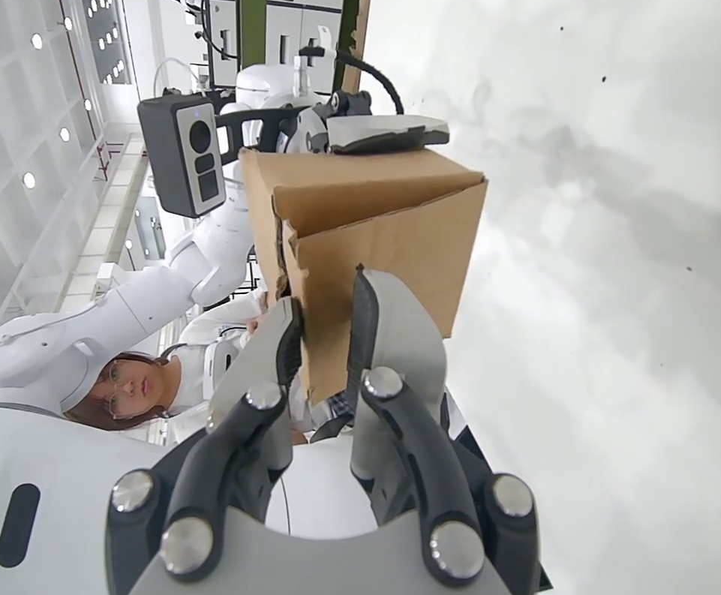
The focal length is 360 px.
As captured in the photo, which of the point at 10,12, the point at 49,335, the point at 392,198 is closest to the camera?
the point at 392,198

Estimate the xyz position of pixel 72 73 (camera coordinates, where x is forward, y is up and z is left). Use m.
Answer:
(4.975, 3.424, 4.397)

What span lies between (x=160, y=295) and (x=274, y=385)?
50.5 cm

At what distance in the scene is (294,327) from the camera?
0.113 meters

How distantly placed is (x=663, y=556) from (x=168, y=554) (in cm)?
28.8

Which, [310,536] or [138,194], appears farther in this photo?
[138,194]

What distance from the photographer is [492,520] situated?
6.5 centimetres

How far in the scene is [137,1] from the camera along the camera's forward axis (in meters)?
4.711

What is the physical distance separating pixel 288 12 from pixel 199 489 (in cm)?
161.8

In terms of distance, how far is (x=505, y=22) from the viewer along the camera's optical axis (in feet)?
0.921

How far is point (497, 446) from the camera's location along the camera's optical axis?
360mm

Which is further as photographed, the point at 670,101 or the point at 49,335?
the point at 49,335

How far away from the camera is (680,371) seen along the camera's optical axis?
0.641ft

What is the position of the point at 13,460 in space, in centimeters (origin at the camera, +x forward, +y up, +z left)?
(30.5, -15.7, 33.5)

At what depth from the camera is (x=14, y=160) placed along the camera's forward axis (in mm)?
3938

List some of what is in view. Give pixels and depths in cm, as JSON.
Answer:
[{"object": "carton", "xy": [386, 249], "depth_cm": 14.1}]

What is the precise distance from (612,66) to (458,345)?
27.9 centimetres

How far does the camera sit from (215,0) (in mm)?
1159
